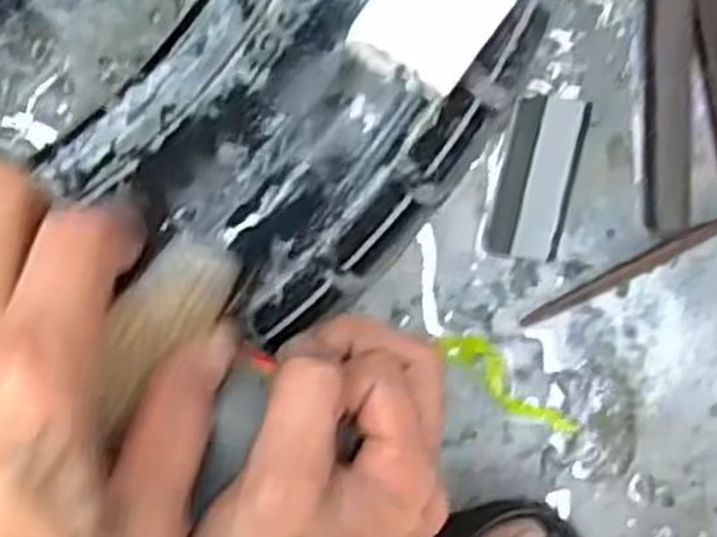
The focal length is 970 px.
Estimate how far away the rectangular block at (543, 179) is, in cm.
52.3
